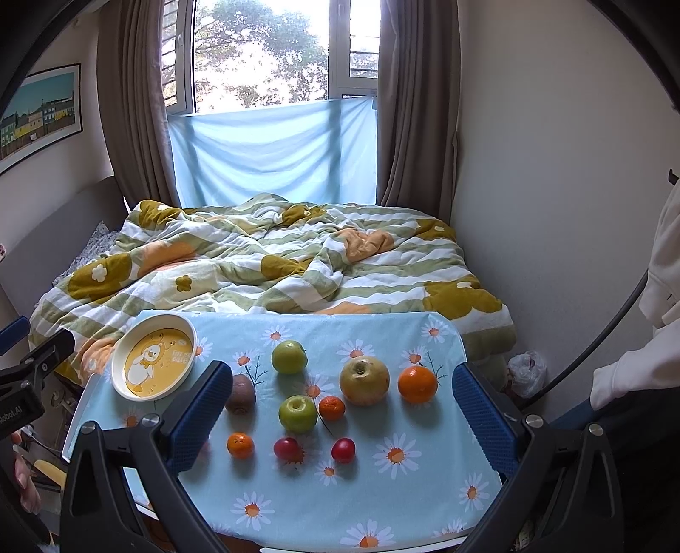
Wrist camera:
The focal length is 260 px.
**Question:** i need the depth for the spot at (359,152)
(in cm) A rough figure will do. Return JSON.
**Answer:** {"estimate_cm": 142}

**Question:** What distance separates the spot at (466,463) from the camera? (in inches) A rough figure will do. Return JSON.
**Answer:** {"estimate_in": 11}

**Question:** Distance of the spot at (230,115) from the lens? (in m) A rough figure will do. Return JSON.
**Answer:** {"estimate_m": 1.21}

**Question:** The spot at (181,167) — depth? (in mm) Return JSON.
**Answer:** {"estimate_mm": 1335}

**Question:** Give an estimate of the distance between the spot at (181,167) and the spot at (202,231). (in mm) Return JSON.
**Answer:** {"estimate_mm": 821}

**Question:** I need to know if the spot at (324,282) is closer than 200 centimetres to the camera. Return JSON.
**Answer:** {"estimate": true}

